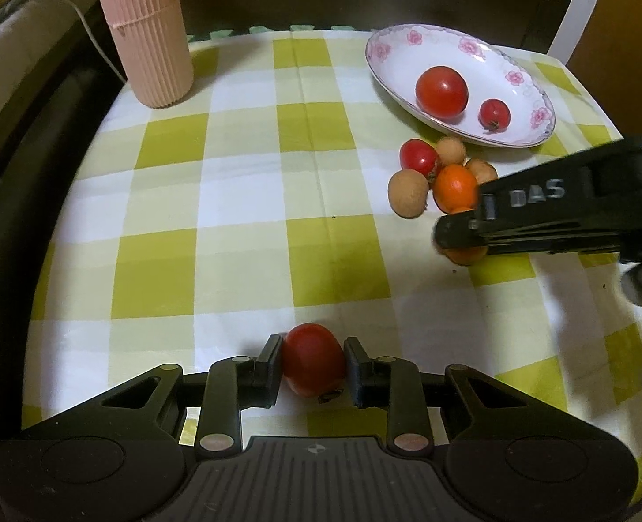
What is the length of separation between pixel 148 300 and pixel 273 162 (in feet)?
0.414

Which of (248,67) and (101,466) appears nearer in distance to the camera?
(101,466)

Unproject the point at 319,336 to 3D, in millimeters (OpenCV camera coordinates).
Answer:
(-1, 33, 141)

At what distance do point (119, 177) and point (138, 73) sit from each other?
89mm

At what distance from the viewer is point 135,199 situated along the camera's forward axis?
0.671ft

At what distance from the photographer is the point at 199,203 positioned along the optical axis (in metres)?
0.206

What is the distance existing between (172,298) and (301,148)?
138 millimetres

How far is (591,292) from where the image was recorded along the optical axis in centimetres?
19.6

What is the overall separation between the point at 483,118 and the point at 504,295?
15.3 cm

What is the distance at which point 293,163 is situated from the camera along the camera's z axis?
22.6 centimetres

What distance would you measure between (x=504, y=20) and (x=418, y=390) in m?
0.450

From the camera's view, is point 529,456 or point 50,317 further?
point 50,317

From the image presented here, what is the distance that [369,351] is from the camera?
0.174 meters

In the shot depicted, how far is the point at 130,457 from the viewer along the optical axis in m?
0.049

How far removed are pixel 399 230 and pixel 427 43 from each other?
0.235 m

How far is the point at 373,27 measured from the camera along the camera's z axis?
1.043 feet

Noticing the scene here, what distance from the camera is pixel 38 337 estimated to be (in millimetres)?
153

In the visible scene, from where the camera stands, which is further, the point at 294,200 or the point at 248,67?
the point at 248,67

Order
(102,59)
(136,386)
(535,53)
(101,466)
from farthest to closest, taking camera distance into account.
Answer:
(535,53) → (102,59) → (136,386) → (101,466)

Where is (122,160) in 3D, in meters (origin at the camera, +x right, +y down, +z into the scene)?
(-0.157, -0.081, 0.219)

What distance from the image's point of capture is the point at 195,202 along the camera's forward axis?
8.13 inches

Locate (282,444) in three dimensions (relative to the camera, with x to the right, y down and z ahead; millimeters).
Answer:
(-8, 37, 59)

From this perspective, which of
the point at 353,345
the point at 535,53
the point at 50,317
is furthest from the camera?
the point at 535,53
